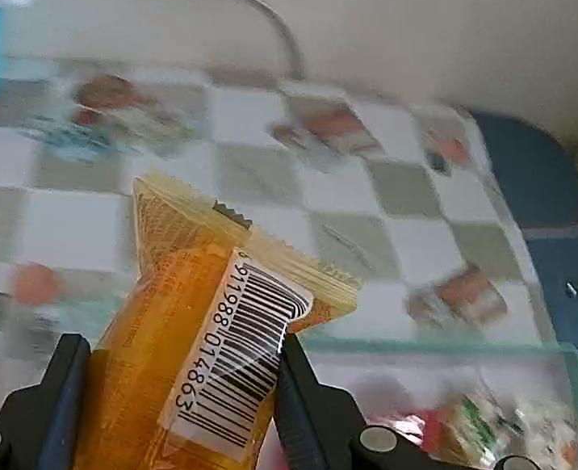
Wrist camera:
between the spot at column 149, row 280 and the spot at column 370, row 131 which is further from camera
the spot at column 370, row 131
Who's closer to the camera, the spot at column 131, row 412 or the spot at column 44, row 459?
the spot at column 44, row 459
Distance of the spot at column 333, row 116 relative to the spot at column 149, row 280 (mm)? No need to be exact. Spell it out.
three hundred fifty-three millimetres
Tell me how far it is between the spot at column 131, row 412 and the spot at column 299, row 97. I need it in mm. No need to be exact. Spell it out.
three hundred eighty-five millimetres
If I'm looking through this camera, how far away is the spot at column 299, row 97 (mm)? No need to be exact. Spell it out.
four hundred thirty-nine millimetres
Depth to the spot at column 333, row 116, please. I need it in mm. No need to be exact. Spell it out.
four hundred thirty-nine millimetres
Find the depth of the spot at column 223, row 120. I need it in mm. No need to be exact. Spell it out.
three hundred ninety-seven millimetres
